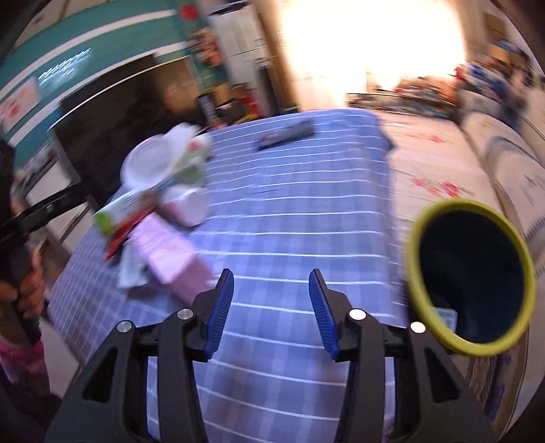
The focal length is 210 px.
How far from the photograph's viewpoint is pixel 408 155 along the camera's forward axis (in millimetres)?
1140

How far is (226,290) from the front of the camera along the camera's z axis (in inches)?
4.00

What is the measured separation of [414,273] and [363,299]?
0.307 ft

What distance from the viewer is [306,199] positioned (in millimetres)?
248

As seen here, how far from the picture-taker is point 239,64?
2.001 metres

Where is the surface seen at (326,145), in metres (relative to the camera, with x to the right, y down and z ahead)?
(0.096, -0.133, 0.332)

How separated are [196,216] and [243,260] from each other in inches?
3.72

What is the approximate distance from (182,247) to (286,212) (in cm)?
12.3

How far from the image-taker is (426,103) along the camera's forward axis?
1.506 m

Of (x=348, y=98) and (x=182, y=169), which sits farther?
(x=348, y=98)

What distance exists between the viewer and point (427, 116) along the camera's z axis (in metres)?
1.547

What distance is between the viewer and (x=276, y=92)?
7.038 ft

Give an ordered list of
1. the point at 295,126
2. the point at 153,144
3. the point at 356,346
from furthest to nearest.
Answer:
the point at 295,126
the point at 153,144
the point at 356,346

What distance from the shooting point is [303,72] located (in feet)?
7.296

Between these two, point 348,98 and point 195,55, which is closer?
point 195,55

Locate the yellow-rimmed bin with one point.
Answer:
(471,279)

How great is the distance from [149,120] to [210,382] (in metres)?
1.979

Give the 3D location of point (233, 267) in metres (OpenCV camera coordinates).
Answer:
(-0.037, 0.045, 0.206)
